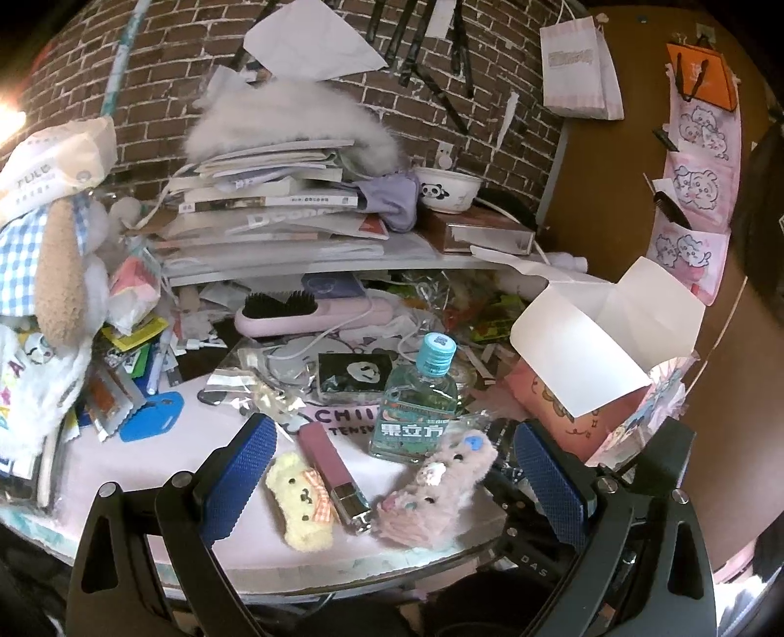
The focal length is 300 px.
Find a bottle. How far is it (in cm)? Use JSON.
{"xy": [417, 405], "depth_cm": 19.1}
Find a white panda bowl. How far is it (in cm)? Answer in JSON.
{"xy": [445, 191], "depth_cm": 39.8}
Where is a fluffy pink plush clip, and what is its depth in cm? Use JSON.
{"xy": [417, 514], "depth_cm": 15.9}
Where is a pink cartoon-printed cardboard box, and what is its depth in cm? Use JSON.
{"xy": [600, 348], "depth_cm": 20.1}
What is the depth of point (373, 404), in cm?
27.5
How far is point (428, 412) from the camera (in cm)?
19.3
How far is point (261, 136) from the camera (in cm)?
35.2
